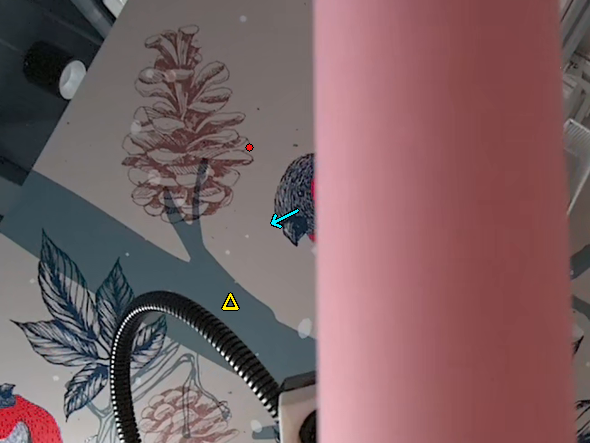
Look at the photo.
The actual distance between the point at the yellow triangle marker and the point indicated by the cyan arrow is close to 111 mm.
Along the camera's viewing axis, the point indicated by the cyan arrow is 856 mm out.
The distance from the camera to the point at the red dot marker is 878 mm.
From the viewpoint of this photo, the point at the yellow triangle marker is 845 mm away.
